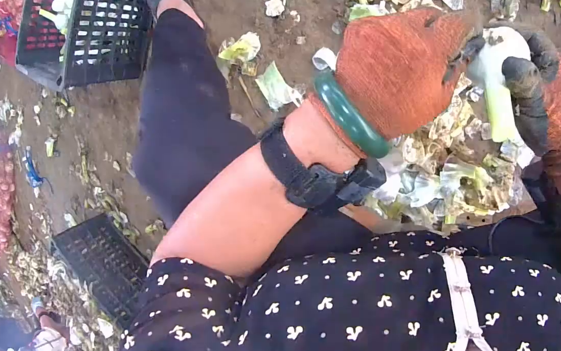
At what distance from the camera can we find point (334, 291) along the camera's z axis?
0.185 meters

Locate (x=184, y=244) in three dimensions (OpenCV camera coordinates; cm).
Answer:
(-7.7, 5.4, 23.6)

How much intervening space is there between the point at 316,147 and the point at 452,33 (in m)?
0.111

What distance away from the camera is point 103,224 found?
0.801m

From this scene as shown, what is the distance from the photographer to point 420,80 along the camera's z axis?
15.6 centimetres

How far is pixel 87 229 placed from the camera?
2.474 ft

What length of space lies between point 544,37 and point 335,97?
0.594 feet

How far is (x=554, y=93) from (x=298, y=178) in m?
0.202

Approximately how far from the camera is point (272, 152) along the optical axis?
0.710 ft

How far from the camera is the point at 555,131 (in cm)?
16.8

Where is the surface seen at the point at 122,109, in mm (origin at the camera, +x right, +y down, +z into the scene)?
(-397, -151, 694)

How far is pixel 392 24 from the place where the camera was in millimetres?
157

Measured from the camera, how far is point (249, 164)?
22.9 centimetres

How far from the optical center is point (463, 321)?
0.148m

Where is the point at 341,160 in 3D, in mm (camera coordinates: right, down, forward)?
(40, -10, 205)
